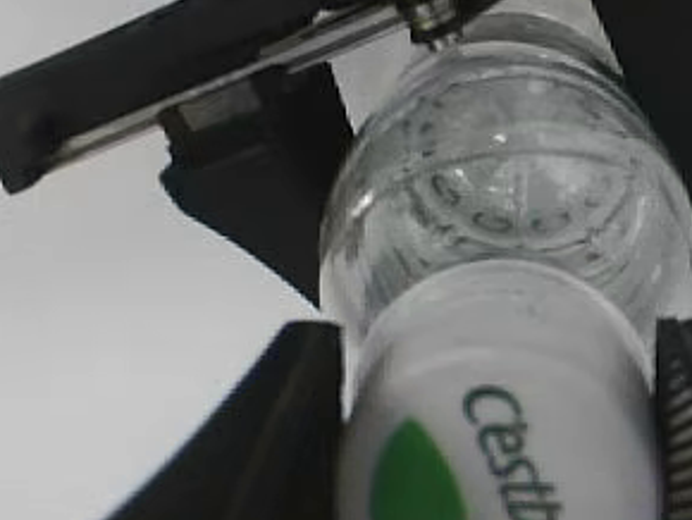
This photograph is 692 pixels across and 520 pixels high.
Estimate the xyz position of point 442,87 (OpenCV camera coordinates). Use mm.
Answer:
(14, -25, 167)

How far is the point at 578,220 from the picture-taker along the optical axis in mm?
154

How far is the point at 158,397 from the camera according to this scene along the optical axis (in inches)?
11.95

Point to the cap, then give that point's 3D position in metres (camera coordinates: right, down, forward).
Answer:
(497, 497), at (0.014, 0.021, 0.107)

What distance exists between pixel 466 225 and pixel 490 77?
27mm

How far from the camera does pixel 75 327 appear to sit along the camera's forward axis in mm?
303

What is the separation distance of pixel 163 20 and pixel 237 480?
11.7cm

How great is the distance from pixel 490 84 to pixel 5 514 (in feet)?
0.663

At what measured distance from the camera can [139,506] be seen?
89 mm

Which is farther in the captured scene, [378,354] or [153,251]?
[153,251]

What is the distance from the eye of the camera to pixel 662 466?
4.28 inches

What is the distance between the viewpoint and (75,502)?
31.3 cm

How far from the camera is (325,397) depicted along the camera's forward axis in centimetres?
10.8

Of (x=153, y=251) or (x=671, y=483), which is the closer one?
(x=671, y=483)

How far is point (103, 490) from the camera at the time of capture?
1.020ft

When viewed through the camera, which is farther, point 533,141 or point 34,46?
point 34,46

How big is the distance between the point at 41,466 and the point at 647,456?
0.758ft

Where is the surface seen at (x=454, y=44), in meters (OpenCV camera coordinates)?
(0.016, -0.033, 0.177)
